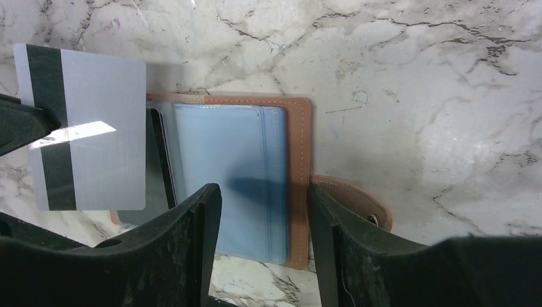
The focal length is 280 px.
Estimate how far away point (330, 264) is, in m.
0.083
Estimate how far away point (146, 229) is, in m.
0.086
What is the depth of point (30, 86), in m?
0.128
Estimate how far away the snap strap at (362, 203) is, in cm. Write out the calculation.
True span: about 4.6 cm
Edge pixels: (313, 175), (392, 221)
Span in the image = sqrt((392 - 313)^2 + (221 - 175)^2) = 91 px
Depth = focal length * true span / span in the image = 280 * 4.6 / 91 = 14.2 cm
